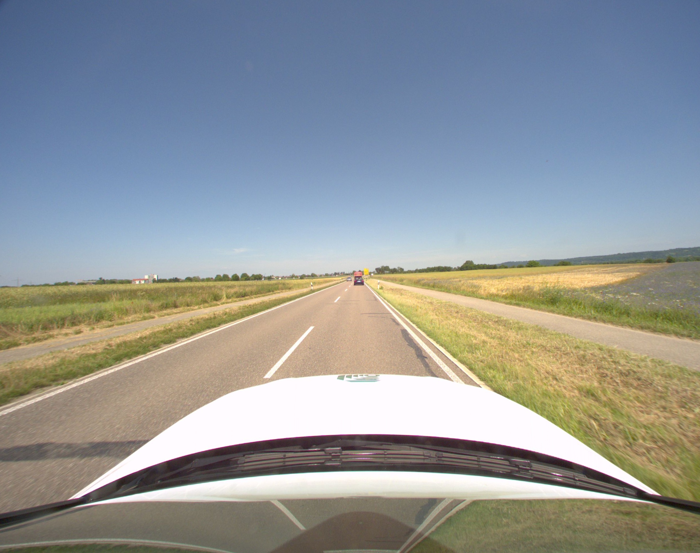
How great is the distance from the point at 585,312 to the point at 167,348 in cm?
1330

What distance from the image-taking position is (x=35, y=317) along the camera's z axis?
9953 millimetres

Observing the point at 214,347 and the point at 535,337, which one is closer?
the point at 214,347

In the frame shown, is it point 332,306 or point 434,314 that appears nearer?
point 434,314

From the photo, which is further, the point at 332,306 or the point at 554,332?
the point at 332,306

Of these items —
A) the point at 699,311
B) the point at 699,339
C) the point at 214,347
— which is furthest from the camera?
the point at 699,311

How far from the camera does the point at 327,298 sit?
61.2 feet

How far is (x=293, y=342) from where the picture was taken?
6.09 m

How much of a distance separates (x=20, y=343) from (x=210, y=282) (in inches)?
1658

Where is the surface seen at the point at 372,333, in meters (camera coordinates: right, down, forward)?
(0.47, 1.52, 6.87)

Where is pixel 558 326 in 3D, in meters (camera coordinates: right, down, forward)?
(6.23, 1.54, 8.01)

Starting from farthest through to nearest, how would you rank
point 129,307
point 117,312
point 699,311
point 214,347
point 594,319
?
point 129,307, point 117,312, point 594,319, point 699,311, point 214,347

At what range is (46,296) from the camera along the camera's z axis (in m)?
20.4

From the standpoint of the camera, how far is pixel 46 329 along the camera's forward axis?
9.95m

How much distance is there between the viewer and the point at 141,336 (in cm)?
679

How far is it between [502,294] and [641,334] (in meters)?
9.97

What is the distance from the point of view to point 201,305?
1744 centimetres

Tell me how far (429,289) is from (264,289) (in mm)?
19258

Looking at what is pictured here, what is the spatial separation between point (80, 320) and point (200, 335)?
8.44m

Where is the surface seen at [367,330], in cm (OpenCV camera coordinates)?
(35, 153, 731)

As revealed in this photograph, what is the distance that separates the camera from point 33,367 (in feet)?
14.3

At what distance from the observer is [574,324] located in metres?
8.15

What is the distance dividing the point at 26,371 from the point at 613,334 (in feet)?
39.7
